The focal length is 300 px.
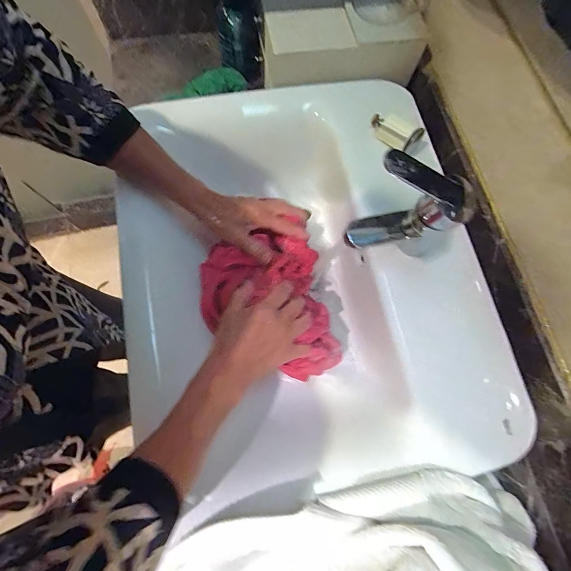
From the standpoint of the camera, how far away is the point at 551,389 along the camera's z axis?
36.9 centimetres

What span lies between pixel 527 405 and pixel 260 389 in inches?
12.35

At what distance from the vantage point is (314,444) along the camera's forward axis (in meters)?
0.350

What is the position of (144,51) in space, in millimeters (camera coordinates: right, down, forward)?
(-261, -433, 559)

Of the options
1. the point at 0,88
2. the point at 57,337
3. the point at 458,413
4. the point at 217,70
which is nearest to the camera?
the point at 0,88

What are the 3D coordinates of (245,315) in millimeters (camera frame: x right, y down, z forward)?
(-44, 32, 330)

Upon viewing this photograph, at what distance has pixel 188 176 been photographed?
36.3 centimetres

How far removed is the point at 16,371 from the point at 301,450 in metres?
0.277

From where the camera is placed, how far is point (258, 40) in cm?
50.3

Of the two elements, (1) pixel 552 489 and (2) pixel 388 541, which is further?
(1) pixel 552 489

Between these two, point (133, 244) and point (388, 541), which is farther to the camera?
point (133, 244)

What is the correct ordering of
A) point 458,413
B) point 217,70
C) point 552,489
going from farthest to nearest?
point 217,70 → point 552,489 → point 458,413

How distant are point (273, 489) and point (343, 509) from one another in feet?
0.234

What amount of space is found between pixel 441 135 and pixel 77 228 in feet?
4.231

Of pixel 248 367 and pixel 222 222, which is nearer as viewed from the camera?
pixel 248 367

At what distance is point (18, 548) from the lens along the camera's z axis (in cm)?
17.4

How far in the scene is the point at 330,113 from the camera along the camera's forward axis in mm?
449

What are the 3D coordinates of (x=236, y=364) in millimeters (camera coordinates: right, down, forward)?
(-50, 81, 309)

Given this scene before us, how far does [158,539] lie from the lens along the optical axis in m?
0.204

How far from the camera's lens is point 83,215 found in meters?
1.132

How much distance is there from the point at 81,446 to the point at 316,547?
0.288 metres

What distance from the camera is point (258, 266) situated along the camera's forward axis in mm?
372

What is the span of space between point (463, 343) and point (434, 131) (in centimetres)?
29.4
